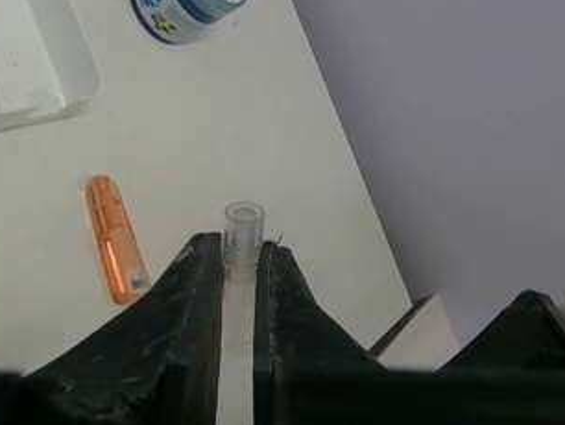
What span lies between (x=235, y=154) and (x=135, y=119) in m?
0.110

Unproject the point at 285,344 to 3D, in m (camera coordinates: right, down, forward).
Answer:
(0.000, 0.016, 0.090)

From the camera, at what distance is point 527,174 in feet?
2.419

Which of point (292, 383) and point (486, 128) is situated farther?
point (486, 128)

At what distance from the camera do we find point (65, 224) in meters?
0.447

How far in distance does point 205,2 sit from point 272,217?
7.55 inches

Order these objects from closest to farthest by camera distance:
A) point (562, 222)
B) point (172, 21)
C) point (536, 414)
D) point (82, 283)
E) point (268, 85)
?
point (536, 414) → point (82, 283) → point (172, 21) → point (268, 85) → point (562, 222)

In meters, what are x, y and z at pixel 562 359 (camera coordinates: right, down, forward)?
(0.077, 0.040, 0.203)

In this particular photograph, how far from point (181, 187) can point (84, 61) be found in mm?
124

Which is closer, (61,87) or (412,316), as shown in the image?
(61,87)

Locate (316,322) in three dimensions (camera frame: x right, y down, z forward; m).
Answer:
(0.005, 0.015, 0.099)

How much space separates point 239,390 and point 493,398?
0.044 metres

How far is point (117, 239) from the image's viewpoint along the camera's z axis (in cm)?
46.3

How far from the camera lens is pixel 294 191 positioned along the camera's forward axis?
2.189 feet

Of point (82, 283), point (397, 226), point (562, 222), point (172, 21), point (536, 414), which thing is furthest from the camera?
point (397, 226)

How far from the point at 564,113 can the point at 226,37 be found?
0.335m

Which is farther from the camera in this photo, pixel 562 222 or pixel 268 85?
pixel 562 222

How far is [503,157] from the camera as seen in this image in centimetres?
74.5

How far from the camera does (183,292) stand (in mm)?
110

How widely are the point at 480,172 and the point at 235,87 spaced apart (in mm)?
285

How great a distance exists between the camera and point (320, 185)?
2.317 ft

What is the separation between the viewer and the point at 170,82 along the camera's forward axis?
56.8 centimetres

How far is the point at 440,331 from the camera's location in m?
0.805
